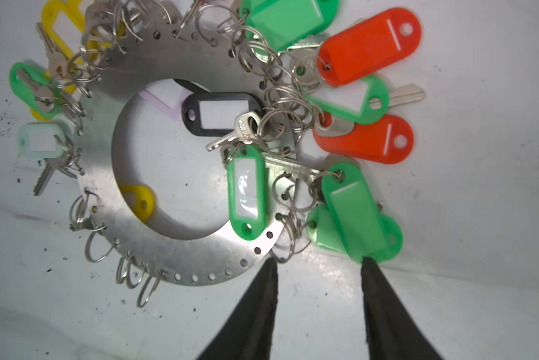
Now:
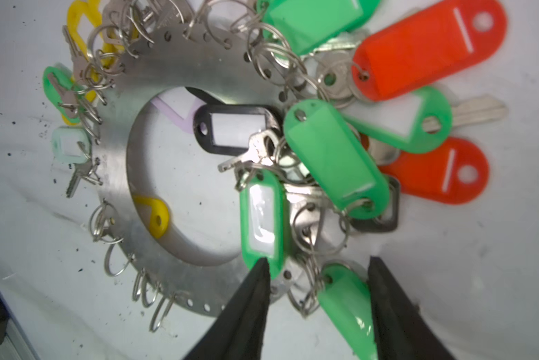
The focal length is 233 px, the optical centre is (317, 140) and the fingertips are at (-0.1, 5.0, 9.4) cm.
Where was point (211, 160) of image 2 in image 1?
[198, 143]
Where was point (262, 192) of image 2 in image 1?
[246, 166]
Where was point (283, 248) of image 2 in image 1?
[265, 212]
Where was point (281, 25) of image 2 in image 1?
[261, 28]
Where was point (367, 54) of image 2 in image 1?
[328, 51]
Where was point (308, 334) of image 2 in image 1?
[288, 285]
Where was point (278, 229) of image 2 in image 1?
[261, 196]
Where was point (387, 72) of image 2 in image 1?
[343, 64]
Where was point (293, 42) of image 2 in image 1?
[271, 41]
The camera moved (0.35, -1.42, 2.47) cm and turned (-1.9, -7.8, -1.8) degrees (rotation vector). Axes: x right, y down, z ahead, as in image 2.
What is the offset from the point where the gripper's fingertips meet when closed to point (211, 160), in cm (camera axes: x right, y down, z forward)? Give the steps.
Match in image 1: (198, 143)
Lens distortion: small, but non-square pixels can throw off triangulation
Estimated depth ≈ 12.1 cm
Right of the camera = (x - centre x) · depth / focal length = (211 - 317) · 12.1 / 233 = -5.5 cm
Down from the camera = (y - centre y) · depth / focal length = (160 - 140) · 12.1 / 233 = 1.0 cm
From the fingertips = (right, down, depth) - fingertips = (-5.5, 1.0, 12.1) - (-0.1, 5.0, 9.4) = (-5.4, -4.0, 2.7) cm
If I closed now, would that point be between the fingertips? no
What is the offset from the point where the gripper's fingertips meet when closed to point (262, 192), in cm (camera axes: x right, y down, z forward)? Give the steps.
Match in image 1: (246, 166)
Lens distortion: small
Without the rotation = (246, 166) rotated by (1.9, 7.8, 1.8) degrees = (279, 156)
Shift in y = 156 - 192 = -36 px
Pixels from centre = 156 - 140 = 16 px
Depth = (focal length · move down - pixels from centre · move ahead) / shift = (233 · (-1.42) - 16 · 2.47) / (-36) = (-330.86 - 39.52) / (-36) = -370.38 / (-36) = 10.3 cm
Right of the camera ≈ -2.4 cm
Down from the camera ≈ 2.1 cm
From the fingertips = (right, down, depth) - fingertips = (-2.4, 2.1, 10.3) - (-0.1, 5.0, 9.4) = (-2.3, -2.9, 0.9) cm
If I closed now, would that point be between the fingertips? no
